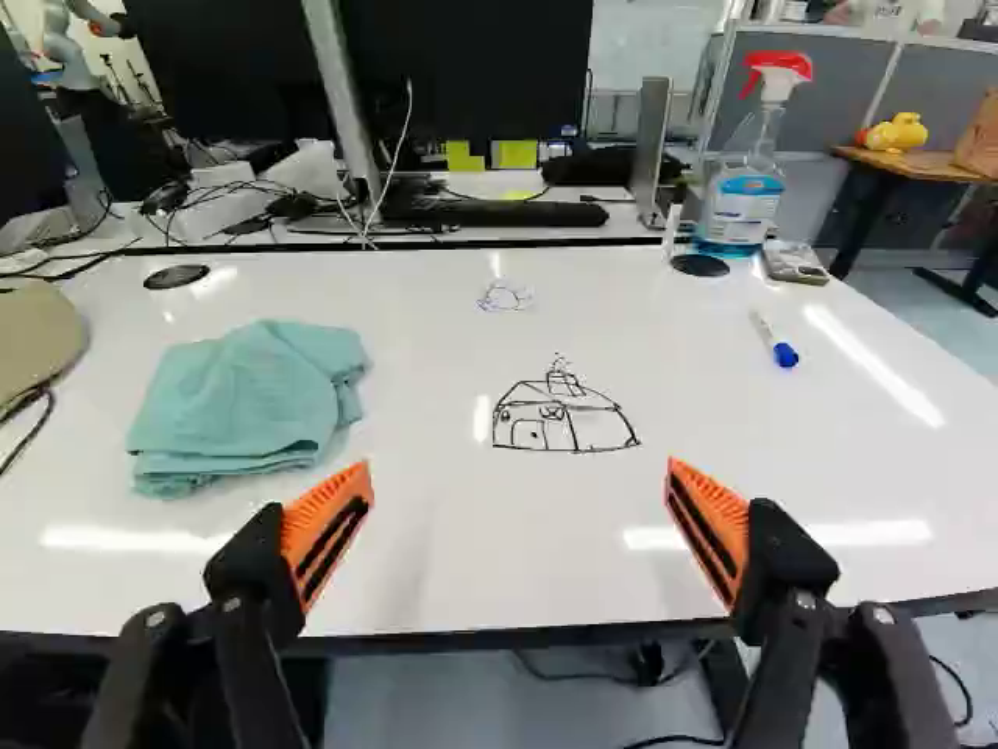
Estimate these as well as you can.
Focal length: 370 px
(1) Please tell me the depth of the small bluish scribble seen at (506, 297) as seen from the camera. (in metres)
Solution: Roughly 0.521 metres.
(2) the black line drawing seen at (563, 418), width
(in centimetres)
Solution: Somewhere near 11.4 centimetres.
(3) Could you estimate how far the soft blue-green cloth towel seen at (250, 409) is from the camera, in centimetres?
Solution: 29.0 centimetres from the camera.
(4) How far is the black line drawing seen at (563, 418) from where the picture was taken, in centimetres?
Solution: Its depth is about 33.7 centimetres.
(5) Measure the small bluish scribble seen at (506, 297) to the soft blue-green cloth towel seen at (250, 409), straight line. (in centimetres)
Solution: It's about 33.6 centimetres.
